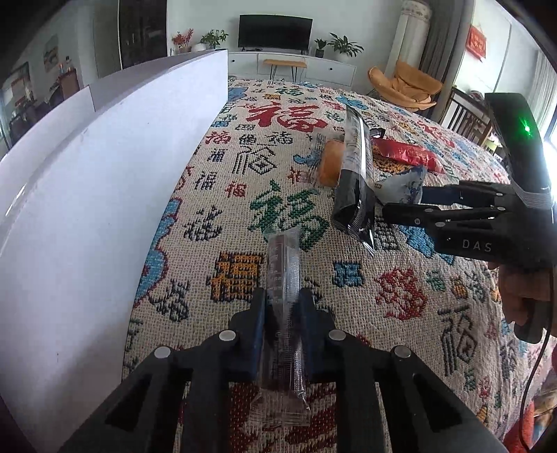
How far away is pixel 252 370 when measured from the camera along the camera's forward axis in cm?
6.3

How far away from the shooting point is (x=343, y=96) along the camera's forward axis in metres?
0.403

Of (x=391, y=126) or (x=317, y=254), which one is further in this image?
(x=391, y=126)

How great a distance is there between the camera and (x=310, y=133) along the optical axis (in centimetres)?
25.6

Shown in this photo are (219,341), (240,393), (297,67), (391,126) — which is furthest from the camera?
(297,67)

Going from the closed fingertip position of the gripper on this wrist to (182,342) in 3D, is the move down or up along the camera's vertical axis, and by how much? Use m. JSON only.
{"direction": "down", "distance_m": 0.025}

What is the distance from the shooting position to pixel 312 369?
64mm

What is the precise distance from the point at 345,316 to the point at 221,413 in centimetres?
10.0

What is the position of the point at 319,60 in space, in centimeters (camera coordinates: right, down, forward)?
(43.6, -209.6, 183.0)

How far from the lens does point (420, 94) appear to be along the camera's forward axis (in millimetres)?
1340

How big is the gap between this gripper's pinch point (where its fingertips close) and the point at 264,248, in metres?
0.036

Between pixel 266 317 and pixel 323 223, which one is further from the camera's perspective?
pixel 323 223

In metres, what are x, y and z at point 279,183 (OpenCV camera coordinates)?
(-0.002, -0.050, 0.189)

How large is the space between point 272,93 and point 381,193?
32.7 centimetres

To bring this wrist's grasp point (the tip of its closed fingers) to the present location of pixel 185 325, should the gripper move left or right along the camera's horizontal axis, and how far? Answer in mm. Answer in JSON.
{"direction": "left", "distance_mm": 57}

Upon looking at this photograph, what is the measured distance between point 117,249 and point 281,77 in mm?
2699

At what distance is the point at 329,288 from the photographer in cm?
13.6

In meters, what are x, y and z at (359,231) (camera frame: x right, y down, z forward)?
(0.054, -0.006, 0.143)

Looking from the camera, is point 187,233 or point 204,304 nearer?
point 204,304

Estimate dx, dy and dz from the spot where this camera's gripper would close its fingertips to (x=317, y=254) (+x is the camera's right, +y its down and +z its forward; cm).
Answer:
(2.6, -2.5, 2.1)

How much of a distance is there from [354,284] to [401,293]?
0.039m

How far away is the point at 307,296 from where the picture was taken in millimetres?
108

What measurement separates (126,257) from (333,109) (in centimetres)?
38.3

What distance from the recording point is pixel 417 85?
4.830 ft

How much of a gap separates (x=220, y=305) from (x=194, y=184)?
11.6 centimetres

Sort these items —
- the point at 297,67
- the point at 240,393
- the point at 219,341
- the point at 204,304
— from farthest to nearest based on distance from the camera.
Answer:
the point at 297,67 > the point at 204,304 > the point at 240,393 > the point at 219,341

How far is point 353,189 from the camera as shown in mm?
148
